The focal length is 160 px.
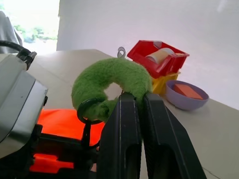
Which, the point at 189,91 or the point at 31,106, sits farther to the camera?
the point at 189,91

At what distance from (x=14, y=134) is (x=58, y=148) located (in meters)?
0.063

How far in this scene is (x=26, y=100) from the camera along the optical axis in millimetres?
99

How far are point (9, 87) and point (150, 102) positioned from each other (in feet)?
0.264

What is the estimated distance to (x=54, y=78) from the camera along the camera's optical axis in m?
0.500

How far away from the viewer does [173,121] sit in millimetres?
67

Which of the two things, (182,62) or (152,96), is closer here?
(152,96)

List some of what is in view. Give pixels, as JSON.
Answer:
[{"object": "green ring", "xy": [111, 77]}]

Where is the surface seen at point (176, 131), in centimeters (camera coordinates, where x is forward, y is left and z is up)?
(6.3, -2.2, -1.6)

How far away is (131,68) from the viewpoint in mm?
103

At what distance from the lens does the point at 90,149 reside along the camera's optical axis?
150 mm

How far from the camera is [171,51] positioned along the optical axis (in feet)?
1.760

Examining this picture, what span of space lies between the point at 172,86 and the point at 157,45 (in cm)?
15.9

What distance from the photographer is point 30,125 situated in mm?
95

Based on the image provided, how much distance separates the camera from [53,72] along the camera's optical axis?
1.759 feet

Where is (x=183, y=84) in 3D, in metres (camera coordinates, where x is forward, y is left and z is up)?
(0.558, -0.222, 0.019)

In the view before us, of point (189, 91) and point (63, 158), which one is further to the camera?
point (189, 91)

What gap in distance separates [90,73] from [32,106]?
4.2cm
